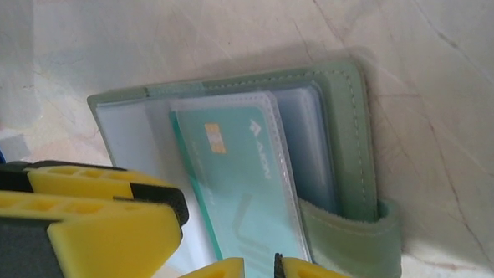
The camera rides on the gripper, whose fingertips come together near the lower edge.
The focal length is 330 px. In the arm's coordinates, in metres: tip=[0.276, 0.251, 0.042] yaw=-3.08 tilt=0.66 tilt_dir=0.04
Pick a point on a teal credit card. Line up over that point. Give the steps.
Teal credit card: at (229, 134)
Where the gripper would land: (291, 243)
Offset right in the image ≈ -0.025 m
Offset up in the image ≈ 0.031 m
Image right, in the arm's axes = (cos(yaw), sin(yaw)) = (cos(-3.08), sin(-3.08)) = (-0.998, -0.062)
Image up, in the arm's axes = (-sin(yaw), cos(yaw)) = (0.062, -0.998)
Move = offset right × image right + offset up × image up = -0.025 × (-0.998, -0.062) + 0.031 × (0.062, -0.998) = (0.027, -0.029) m
Goal = tip + move = (0.276, 0.251) + (0.027, -0.029) = (0.303, 0.222) m
Length of the move = √(0.027² + (-0.029)²) = 0.040 m
Lined up to begin with (within 0.02 m)? 0.040 ≥ 0.02, so no
